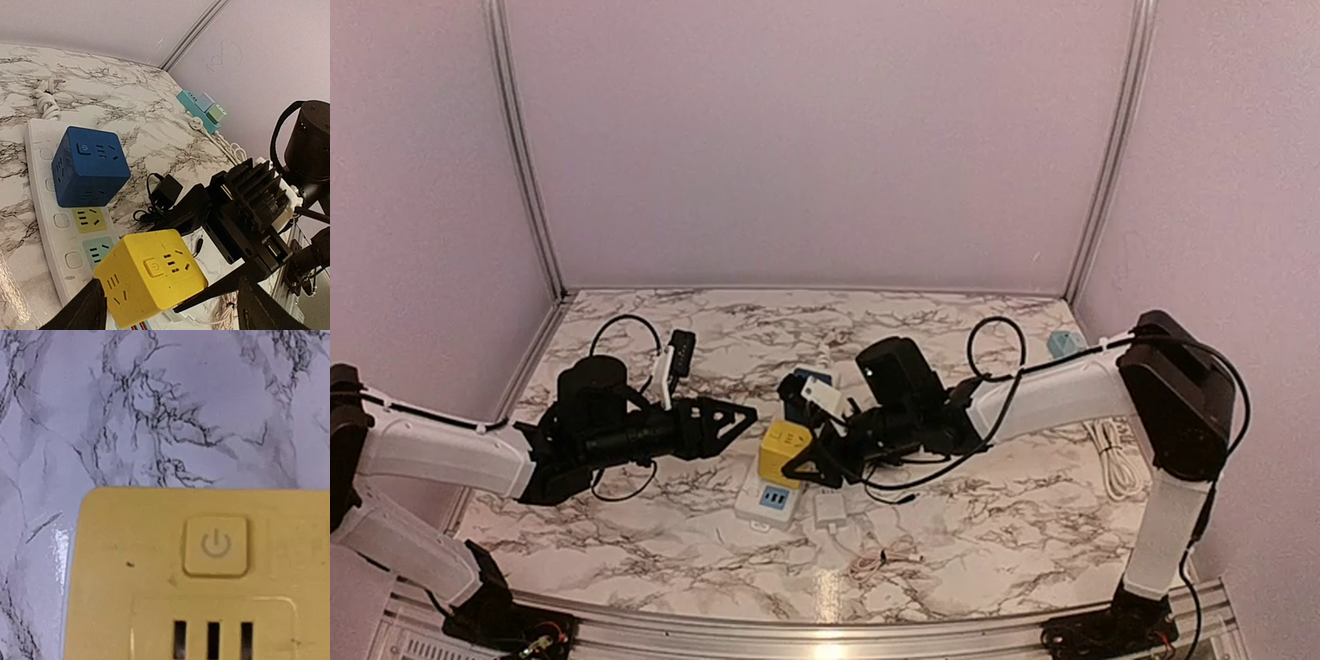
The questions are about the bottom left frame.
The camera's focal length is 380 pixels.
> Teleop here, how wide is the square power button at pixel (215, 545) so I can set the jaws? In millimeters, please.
13
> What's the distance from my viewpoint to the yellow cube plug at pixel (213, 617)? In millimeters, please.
68
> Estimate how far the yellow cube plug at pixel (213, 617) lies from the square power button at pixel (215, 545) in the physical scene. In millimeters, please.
14
